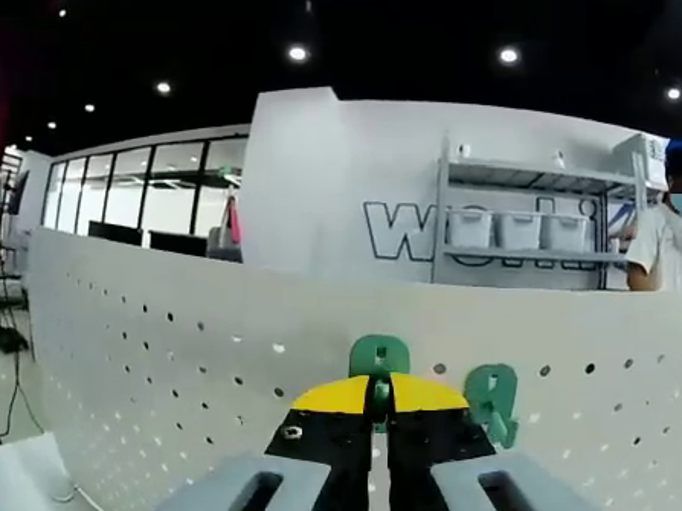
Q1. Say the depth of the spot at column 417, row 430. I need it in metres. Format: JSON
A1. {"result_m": 0.072}

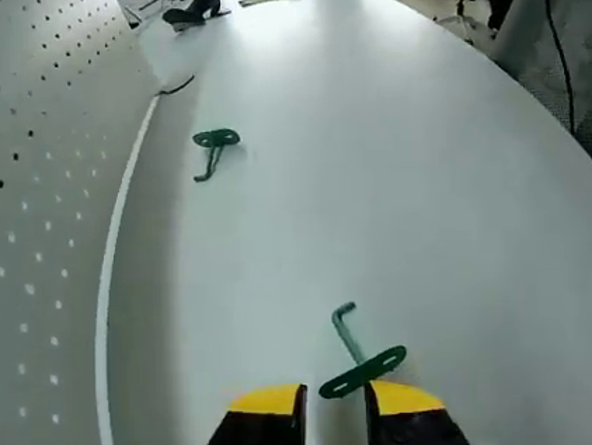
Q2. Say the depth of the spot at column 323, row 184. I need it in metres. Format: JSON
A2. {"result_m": 0.205}

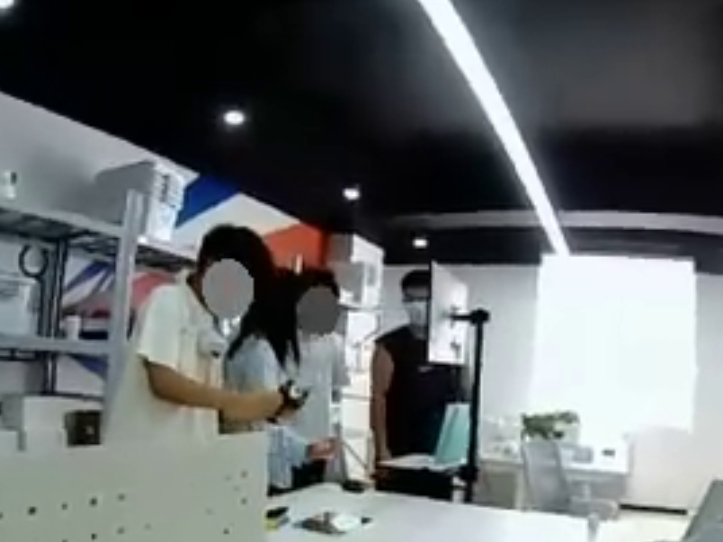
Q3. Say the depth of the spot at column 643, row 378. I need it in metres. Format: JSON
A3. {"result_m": 5.255}

